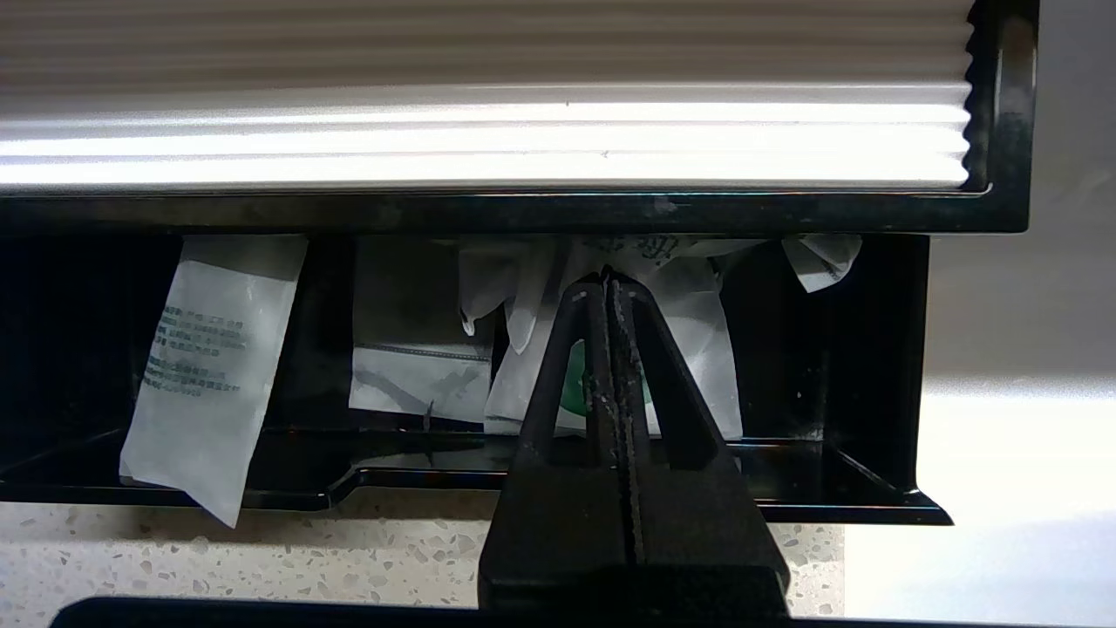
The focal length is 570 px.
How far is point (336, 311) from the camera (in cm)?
15.8
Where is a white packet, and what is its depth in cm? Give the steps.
Location: (187, 450)
Edge pixels: (150, 351), (272, 383)
Size in the image = sqrt((272 - 150)^2 + (383 - 351)^2) = 126 px
Real size ≈ 2.5 cm
Distance from the camera = focal length * real size / size in the image = 570 * 2.5 / 126 = 11.3 cm
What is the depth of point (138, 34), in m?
0.108
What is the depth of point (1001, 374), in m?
0.295
